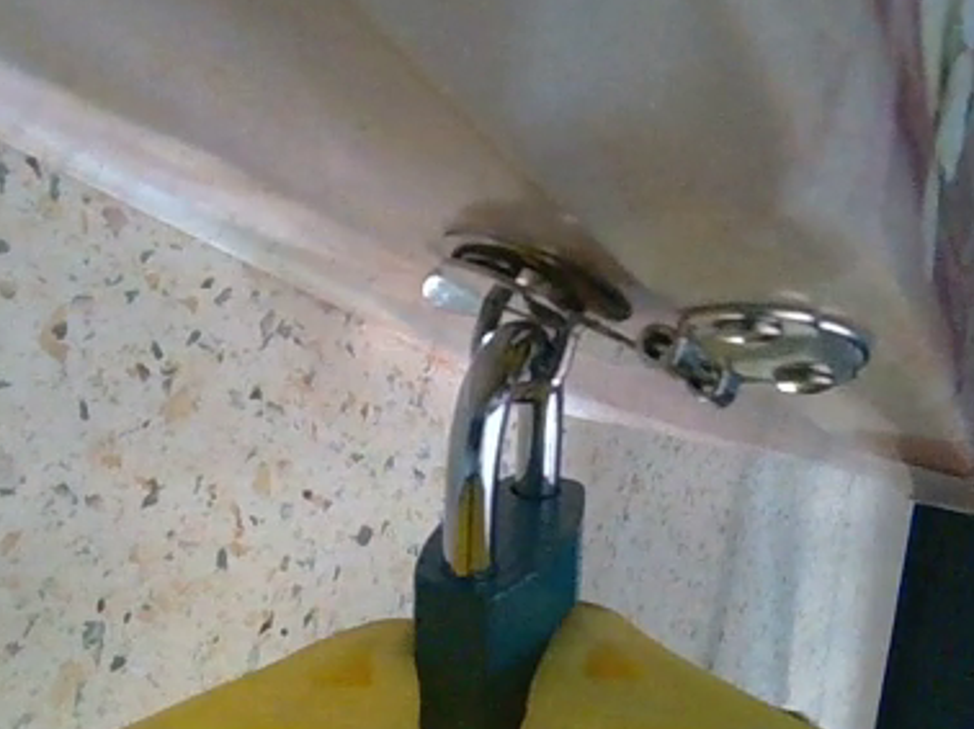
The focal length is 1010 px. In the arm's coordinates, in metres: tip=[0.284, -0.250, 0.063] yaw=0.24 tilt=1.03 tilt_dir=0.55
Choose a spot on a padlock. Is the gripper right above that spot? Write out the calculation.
Padlock: at (498, 580)
Going straight down, the gripper lands at: (109, 544)
Error right in the image ≈ -0.007 m (as if seen from straight overhead; perspective puts the point's pixel right of the landing spot)
Error up in the image ≈ 0.014 m (as if seen from straight overhead; perspective puts the point's pixel below the landing spot)
Image right, in the arm's axes = (cos(yaw), sin(yaw)) = (cos(0.24), sin(0.24)) = (0.971, 0.238)
Image up, in the arm's axes = (-sin(yaw), cos(yaw)) = (-0.238, 0.971)
Move = error right × image right + error up × image up = -0.007 × (0.971, 0.238) + 0.014 × (-0.238, 0.971) = (-0.010, 0.012) m
New position = tip + move = (0.284, -0.250) + (-0.010, 0.012) = (0.274, -0.238) m
Length of the move = √((-0.010)² + 0.012²) = 0.016 m
Lined up (within 0.02 m)? 0.016 < 0.02, so yes
